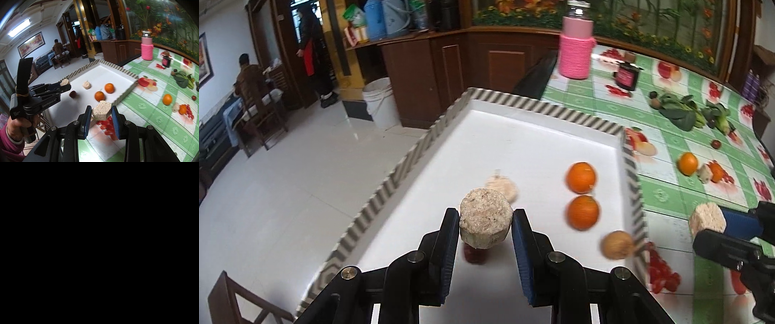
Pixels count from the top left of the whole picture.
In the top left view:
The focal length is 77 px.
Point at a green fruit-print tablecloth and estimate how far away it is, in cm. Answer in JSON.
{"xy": [149, 119], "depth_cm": 15.9}
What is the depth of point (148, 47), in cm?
33.4
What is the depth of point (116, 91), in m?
0.253
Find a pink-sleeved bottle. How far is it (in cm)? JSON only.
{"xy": [147, 48], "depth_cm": 33.9}
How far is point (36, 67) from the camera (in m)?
3.074
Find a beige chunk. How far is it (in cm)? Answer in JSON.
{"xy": [101, 111], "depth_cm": 10.9}
